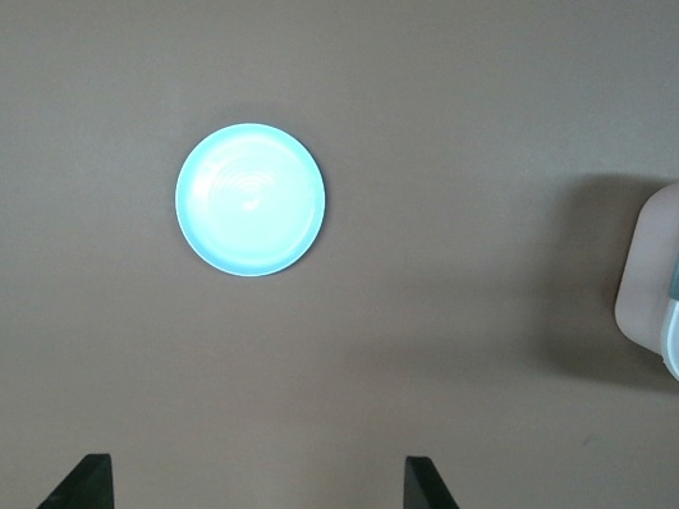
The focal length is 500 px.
Estimate depth: the light blue plate @ x=249, y=183. Use mm. Return JSON. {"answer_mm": 613}
Could a parallel gripper set to 300 millimeters close around the light blue plate @ x=249, y=183? Return JSON. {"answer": true}
